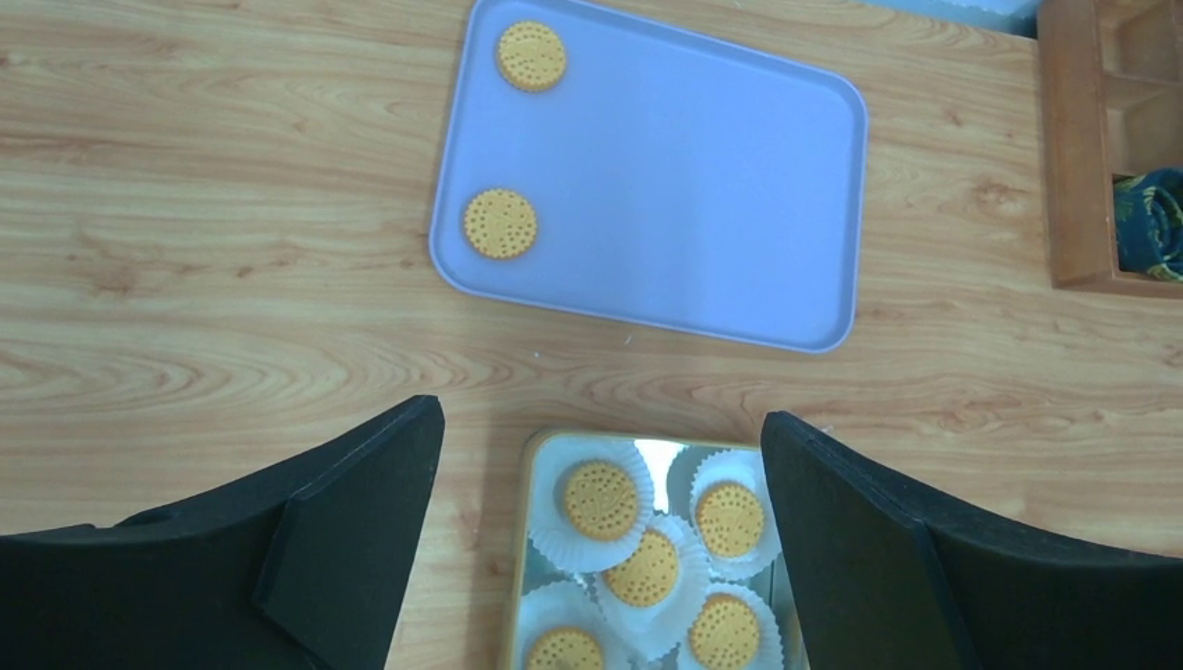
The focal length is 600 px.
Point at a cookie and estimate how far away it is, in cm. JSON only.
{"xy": [532, 55], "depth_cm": 41.4}
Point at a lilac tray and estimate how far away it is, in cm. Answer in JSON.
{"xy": [684, 159], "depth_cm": 44.1}
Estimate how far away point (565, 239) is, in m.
0.414
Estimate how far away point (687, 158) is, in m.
0.442
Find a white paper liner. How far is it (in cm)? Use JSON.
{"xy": [581, 554], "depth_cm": 36.6}
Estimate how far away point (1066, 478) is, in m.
0.491
